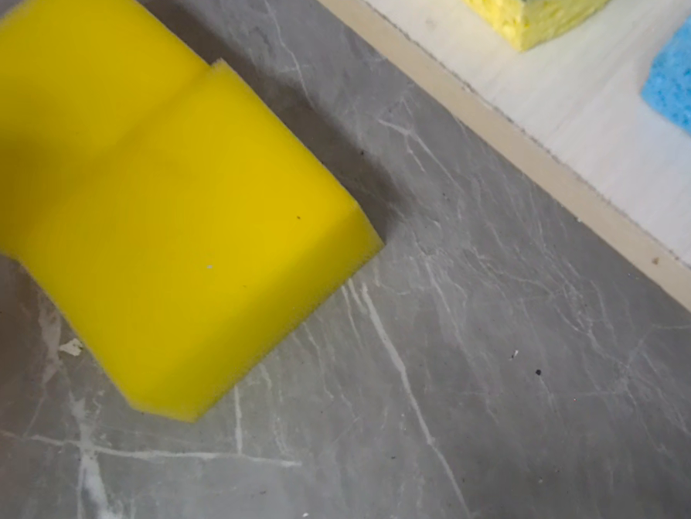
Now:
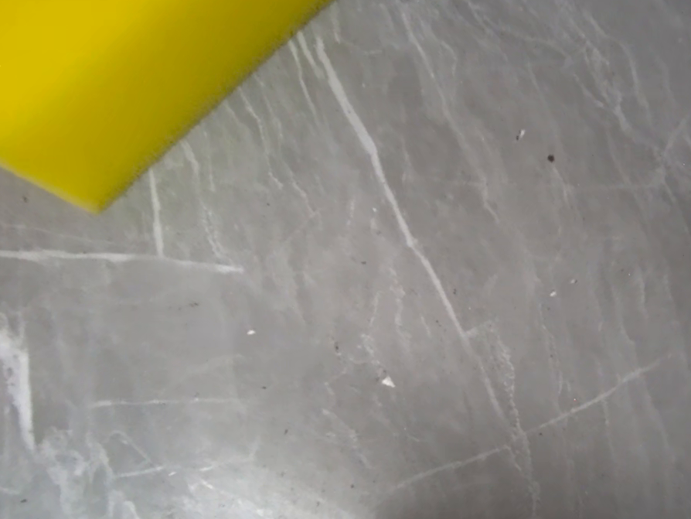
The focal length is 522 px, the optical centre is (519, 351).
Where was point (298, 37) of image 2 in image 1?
[348, 283]
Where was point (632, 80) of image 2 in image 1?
[601, 309]
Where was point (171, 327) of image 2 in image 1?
[245, 511]
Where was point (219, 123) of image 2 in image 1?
[288, 349]
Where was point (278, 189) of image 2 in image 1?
[330, 400]
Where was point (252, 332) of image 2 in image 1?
[306, 514]
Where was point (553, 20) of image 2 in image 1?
[540, 265]
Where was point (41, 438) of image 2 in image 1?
out of view
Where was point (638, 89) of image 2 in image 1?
[605, 316]
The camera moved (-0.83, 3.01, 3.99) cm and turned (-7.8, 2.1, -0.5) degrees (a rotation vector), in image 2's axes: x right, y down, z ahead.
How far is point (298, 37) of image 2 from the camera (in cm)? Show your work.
Match in image 1: (348, 283)
Lens distortion: small, but non-square pixels can throw off triangulation
Depth by eye: about 13.9 cm
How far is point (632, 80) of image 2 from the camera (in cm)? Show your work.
Match in image 1: (601, 309)
Lens distortion: small, but non-square pixels can throw off triangulation
Depth by eye: about 14.1 cm
